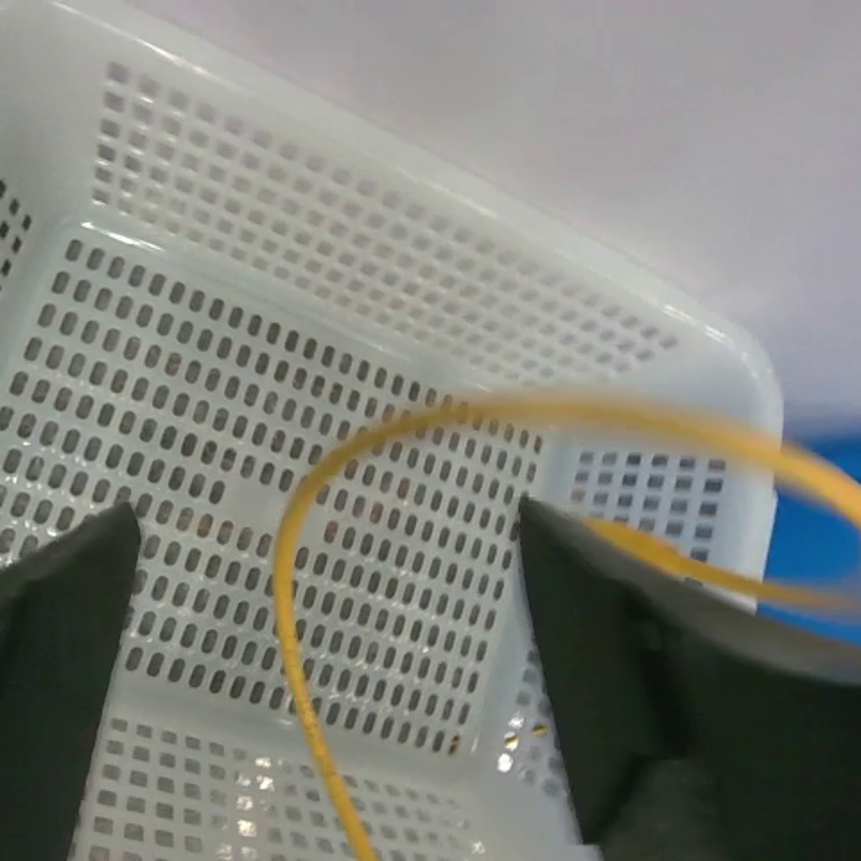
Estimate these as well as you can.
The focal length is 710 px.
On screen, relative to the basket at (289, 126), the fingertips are lower.
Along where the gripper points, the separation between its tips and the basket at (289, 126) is 155 millimeters.
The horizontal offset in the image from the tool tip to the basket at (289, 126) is 14 millimeters left.
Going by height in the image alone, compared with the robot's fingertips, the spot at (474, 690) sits lower.
